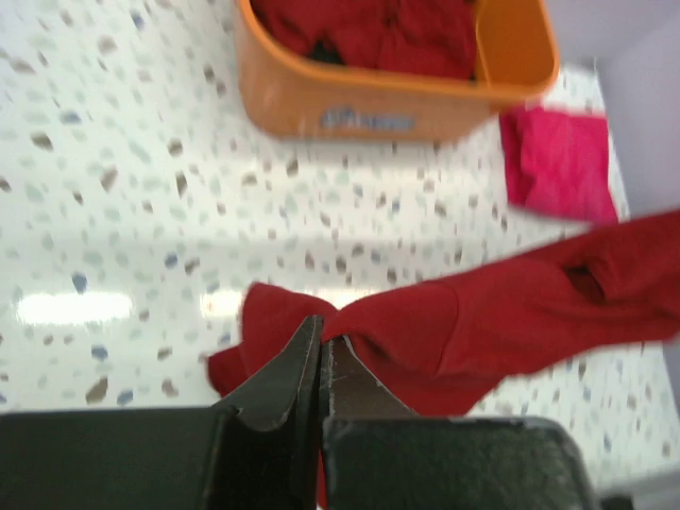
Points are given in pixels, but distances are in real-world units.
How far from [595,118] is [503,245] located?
311mm

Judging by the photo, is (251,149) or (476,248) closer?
(251,149)

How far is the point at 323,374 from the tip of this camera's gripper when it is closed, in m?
0.054

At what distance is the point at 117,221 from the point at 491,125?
558 millimetres

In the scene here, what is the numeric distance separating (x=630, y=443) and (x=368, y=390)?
0.725 metres

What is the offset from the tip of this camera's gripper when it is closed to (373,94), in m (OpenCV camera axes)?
(0.035, -0.192, 0.272)

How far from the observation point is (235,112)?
516mm

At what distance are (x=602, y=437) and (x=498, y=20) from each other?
616 millimetres

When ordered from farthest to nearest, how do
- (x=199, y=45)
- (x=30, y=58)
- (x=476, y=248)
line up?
(x=476, y=248), (x=199, y=45), (x=30, y=58)

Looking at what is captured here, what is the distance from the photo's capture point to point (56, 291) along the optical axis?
40.5cm

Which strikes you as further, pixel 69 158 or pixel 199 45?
pixel 199 45

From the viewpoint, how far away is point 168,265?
0.447 meters

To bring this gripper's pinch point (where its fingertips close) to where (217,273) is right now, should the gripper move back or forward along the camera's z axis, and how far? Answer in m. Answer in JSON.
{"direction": "forward", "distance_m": 0.315}

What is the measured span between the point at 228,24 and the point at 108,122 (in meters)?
0.209

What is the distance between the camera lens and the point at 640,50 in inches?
30.10

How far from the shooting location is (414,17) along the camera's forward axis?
21.42 inches

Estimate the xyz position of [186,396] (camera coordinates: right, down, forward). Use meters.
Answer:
(-0.165, 0.143, 0.424)

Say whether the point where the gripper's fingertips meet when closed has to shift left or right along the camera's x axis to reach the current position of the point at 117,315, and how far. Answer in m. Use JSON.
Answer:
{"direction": "left", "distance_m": 0.226}

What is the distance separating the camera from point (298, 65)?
0.366 metres

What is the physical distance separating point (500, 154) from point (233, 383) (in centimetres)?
52.2

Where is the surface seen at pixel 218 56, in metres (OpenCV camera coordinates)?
(-0.165, -0.258, 0.526)

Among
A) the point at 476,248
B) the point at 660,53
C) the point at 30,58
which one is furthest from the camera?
the point at 660,53

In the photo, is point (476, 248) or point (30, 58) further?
point (476, 248)

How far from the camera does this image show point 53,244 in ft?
1.357

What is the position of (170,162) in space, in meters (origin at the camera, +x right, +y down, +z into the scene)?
(-0.203, -0.111, 0.474)

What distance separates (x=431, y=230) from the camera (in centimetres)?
57.9

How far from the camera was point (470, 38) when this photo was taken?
22.45 inches
